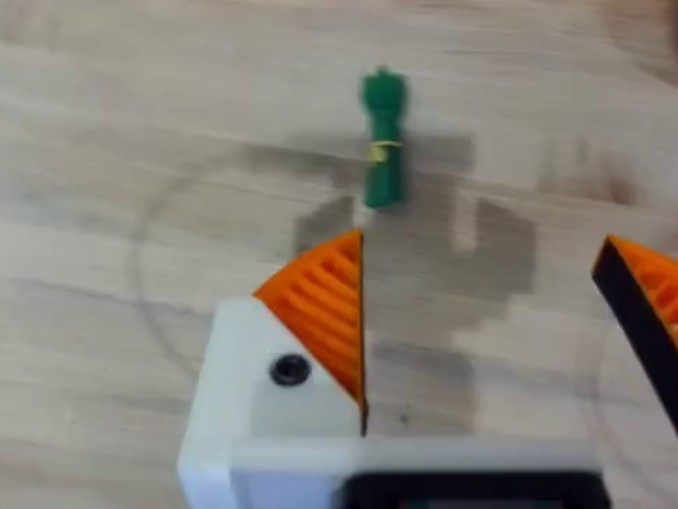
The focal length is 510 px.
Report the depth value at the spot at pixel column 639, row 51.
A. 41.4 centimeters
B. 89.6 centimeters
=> A. 41.4 centimeters
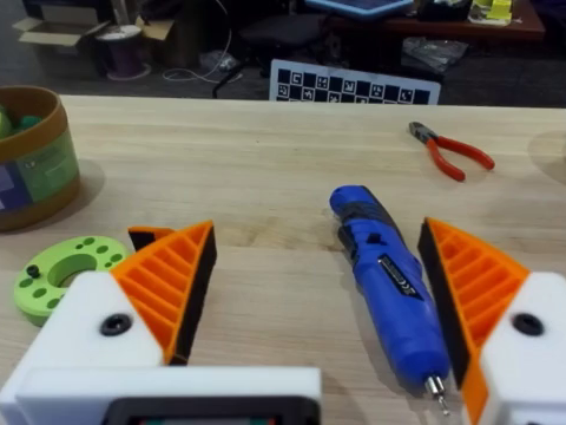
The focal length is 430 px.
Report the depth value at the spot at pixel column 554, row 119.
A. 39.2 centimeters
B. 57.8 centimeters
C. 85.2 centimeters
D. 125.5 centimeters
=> B. 57.8 centimeters
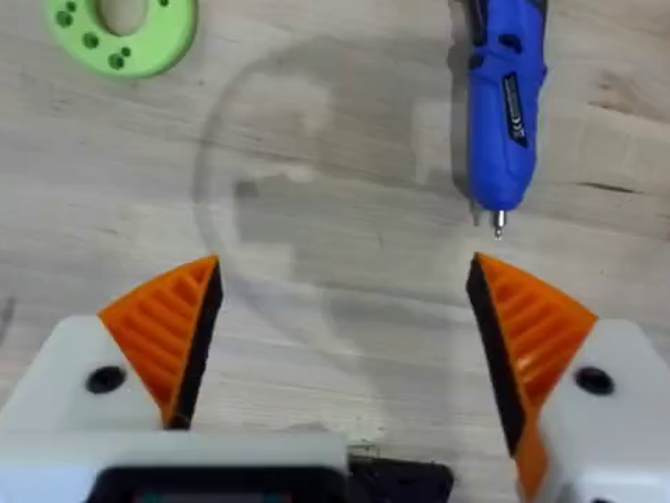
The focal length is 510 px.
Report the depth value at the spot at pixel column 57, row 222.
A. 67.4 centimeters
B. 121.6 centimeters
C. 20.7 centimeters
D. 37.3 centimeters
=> D. 37.3 centimeters
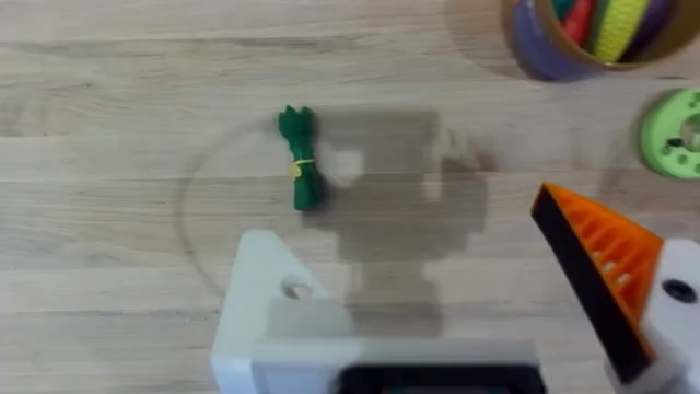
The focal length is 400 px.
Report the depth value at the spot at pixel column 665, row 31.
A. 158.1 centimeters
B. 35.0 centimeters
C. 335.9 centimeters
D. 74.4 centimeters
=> B. 35.0 centimeters
